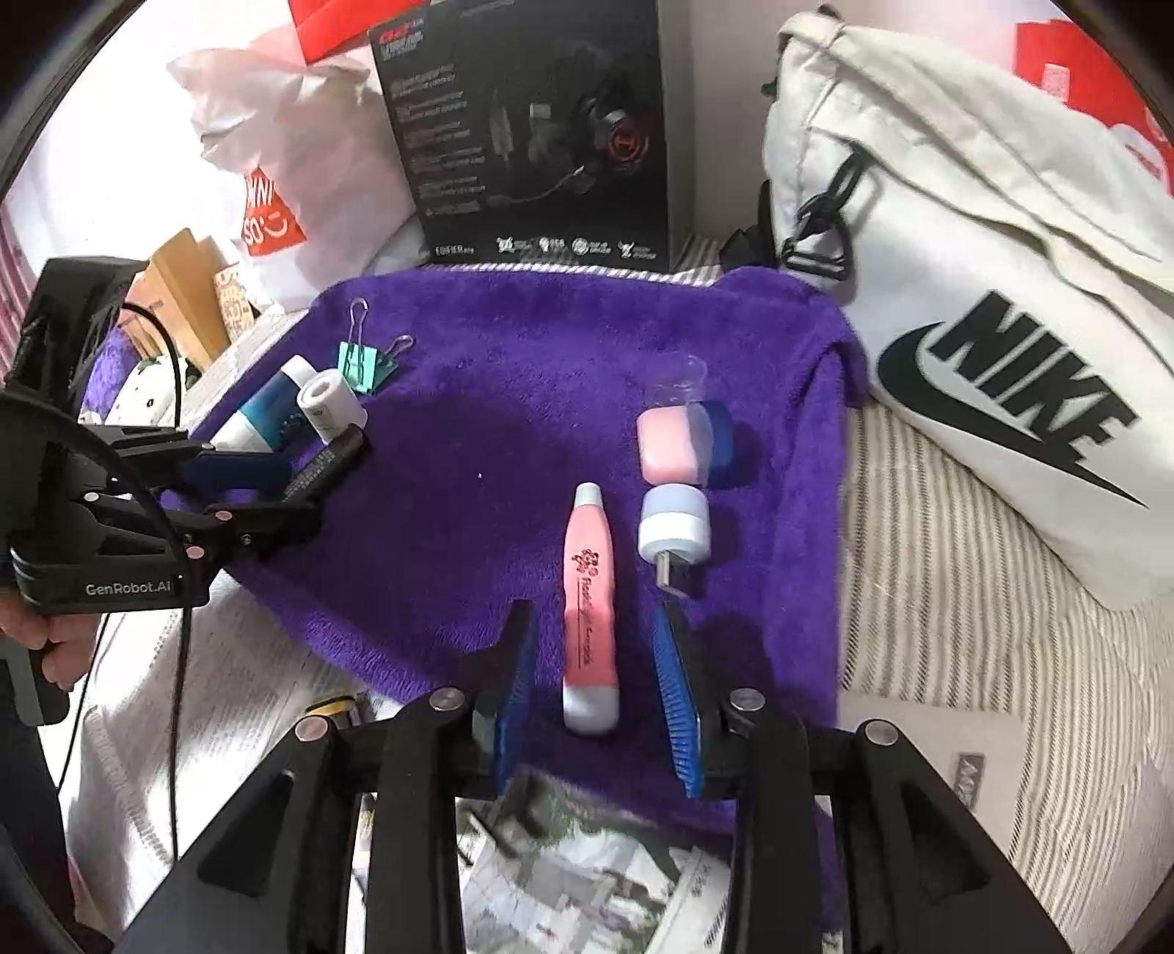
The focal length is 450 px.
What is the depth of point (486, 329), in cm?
24.8
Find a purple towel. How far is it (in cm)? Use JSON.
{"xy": [515, 398], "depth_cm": 21.3}
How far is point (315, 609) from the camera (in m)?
0.121
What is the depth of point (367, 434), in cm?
21.3
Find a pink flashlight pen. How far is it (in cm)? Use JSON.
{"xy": [588, 574], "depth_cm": 14.3}
